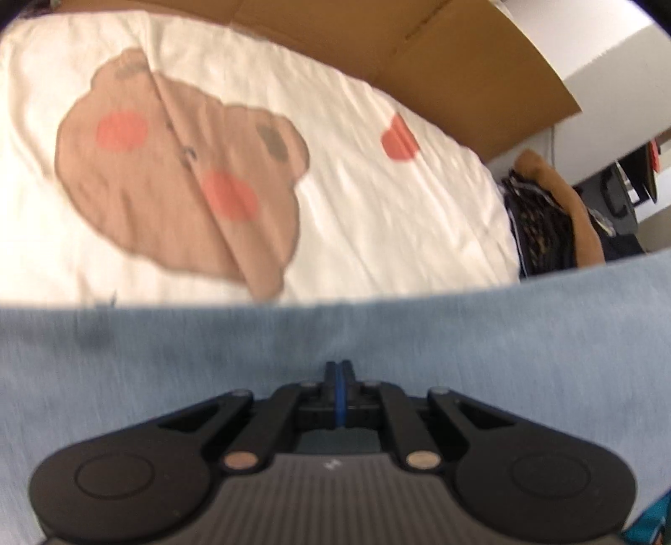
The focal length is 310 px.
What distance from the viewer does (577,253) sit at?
0.294m

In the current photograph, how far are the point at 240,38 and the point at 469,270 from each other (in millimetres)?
316

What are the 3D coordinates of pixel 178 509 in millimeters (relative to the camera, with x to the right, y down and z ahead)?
(-27, 39, 40)

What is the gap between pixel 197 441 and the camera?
0.206ft

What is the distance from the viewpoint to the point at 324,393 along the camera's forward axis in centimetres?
9.9

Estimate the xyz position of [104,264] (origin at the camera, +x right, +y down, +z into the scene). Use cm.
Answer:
(-10.0, -1.3, 10.9)

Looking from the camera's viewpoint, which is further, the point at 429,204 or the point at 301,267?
the point at 429,204

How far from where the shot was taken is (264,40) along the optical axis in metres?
0.233

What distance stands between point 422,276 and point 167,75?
24.2 cm

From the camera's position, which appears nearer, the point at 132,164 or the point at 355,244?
the point at 132,164

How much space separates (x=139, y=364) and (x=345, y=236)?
13.9cm

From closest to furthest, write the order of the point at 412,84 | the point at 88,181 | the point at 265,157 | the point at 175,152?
the point at 88,181, the point at 175,152, the point at 265,157, the point at 412,84

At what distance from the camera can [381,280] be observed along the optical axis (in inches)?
7.71

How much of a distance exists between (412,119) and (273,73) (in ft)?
0.565

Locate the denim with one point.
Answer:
(209, 361)

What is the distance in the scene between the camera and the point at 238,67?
19.7cm

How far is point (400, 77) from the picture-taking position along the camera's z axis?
295 mm

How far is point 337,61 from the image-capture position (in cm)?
29.0
